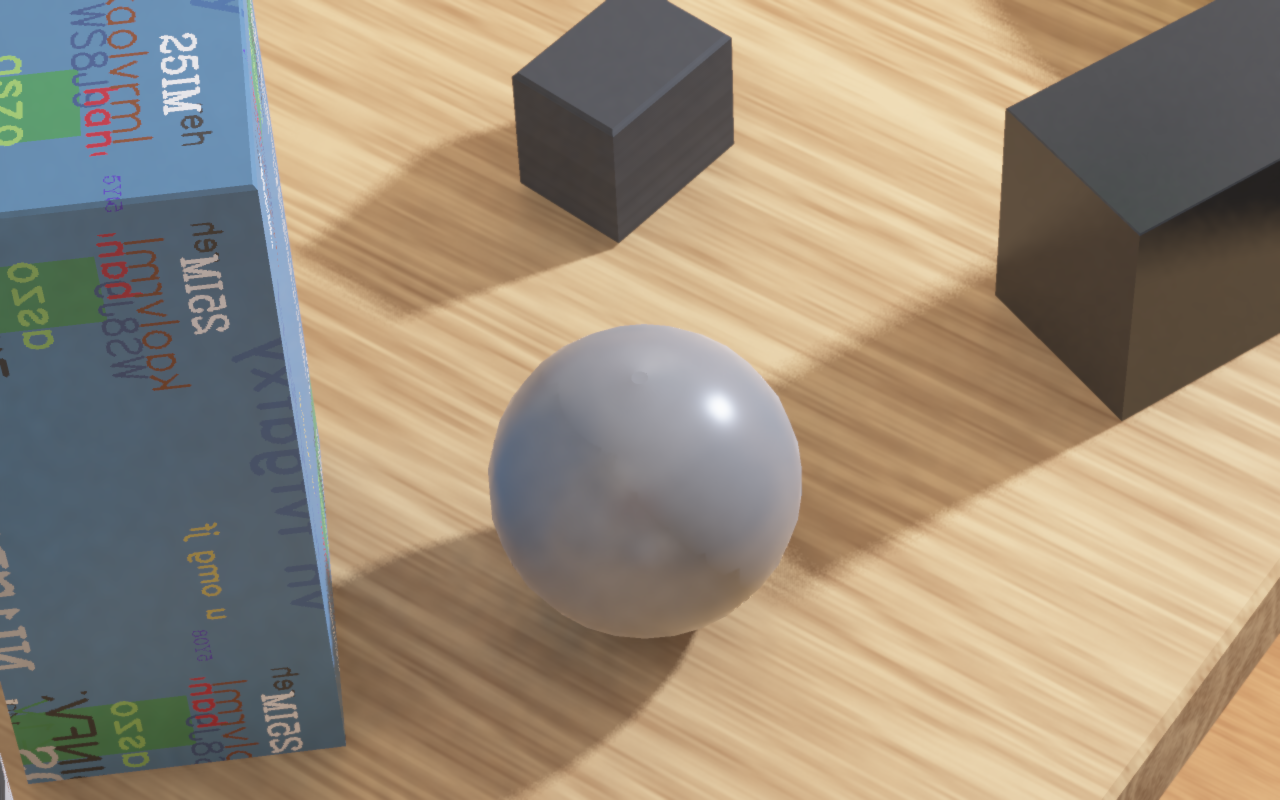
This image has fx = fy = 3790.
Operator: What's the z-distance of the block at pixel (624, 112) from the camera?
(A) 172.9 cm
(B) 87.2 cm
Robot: B
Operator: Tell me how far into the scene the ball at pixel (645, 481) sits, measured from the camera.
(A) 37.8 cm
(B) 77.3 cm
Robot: B
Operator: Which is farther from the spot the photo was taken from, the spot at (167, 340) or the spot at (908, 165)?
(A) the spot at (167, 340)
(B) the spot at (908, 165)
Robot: B
